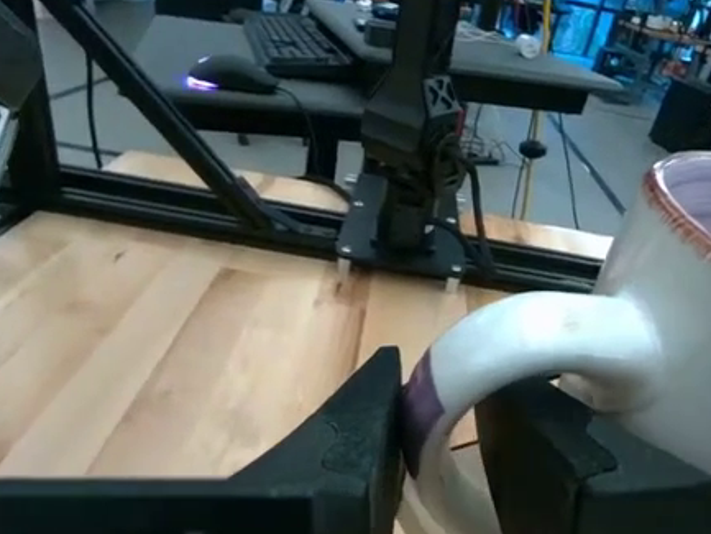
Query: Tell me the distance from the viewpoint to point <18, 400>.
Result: 341 mm
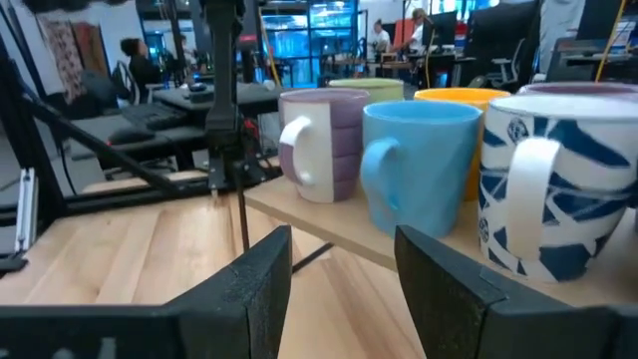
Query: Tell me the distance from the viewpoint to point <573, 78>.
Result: 2545 mm
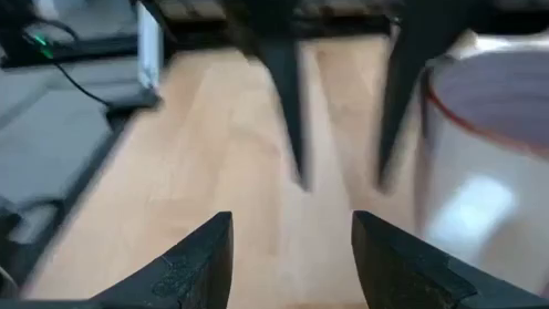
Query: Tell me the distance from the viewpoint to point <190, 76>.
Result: 446 mm
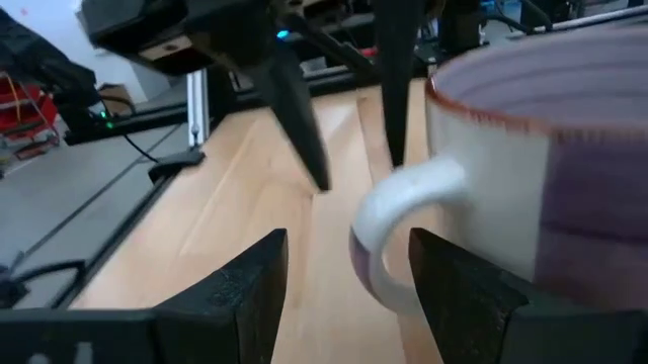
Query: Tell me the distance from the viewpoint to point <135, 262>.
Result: 222 mm
